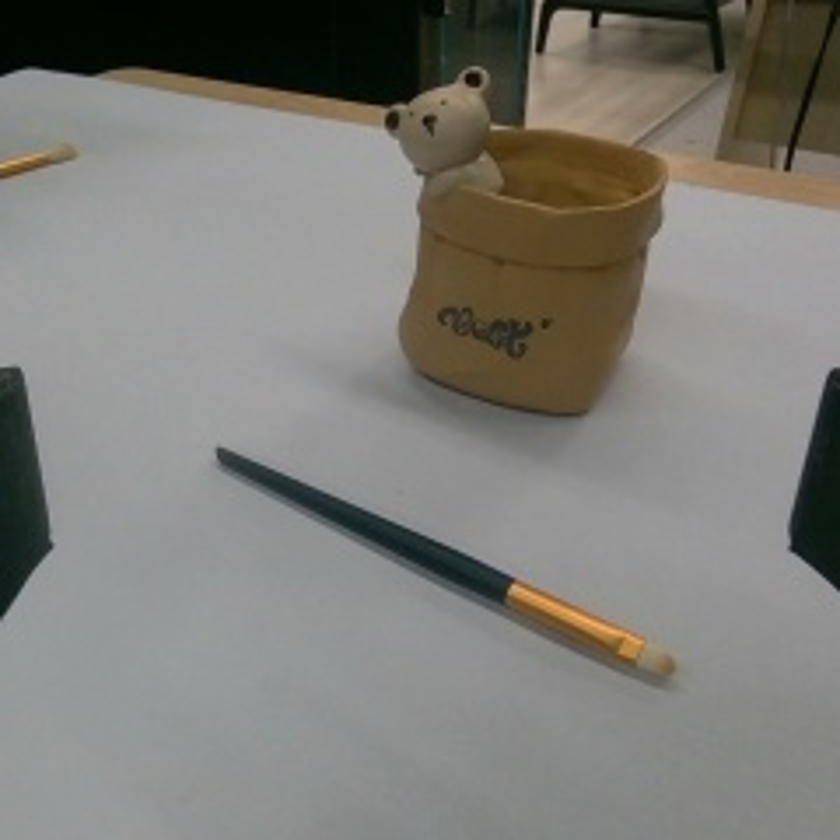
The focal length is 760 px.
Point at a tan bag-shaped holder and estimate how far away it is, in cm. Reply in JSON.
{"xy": [530, 271], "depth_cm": 23.3}
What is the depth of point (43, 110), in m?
0.589
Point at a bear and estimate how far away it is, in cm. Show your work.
Location: (435, 127)
Edge pixels: (435, 90), (449, 190)
Span in pixels = sqrt((449 - 435)**2 + (190 - 90)**2) = 101 px
True span ~ 2.9 cm
Distance = focal length * true span / span in pixels = 760 * 2.9 / 101 = 21.8 cm
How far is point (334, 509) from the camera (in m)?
0.229
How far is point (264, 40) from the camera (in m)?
1.527
